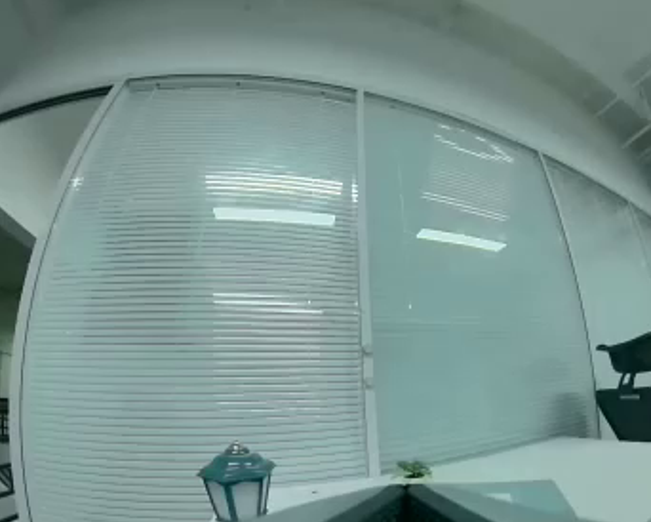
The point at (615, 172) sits 64 inches from the camera.
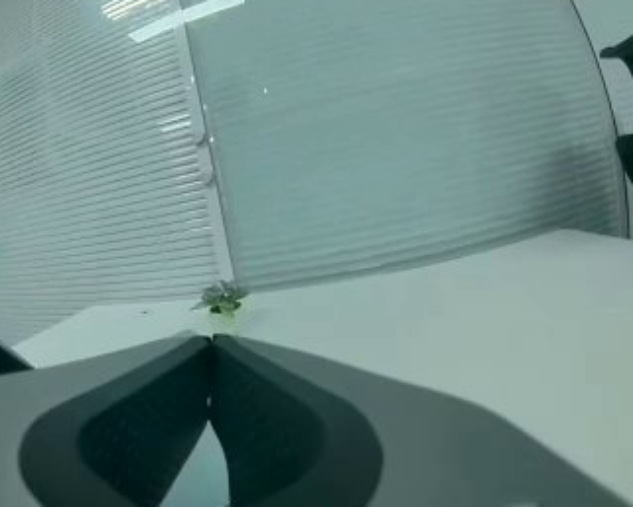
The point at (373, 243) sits 27 inches from the camera.
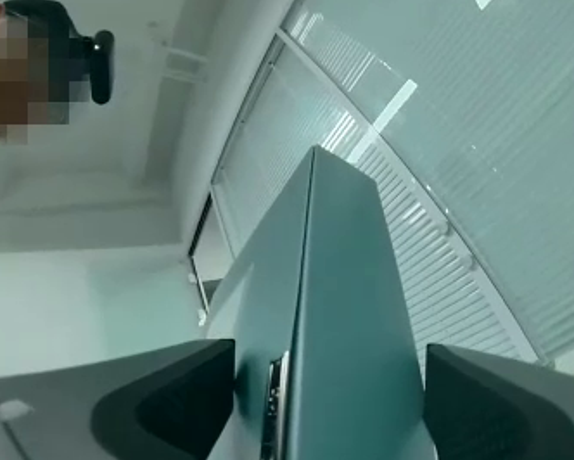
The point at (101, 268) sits 83 inches from the camera.
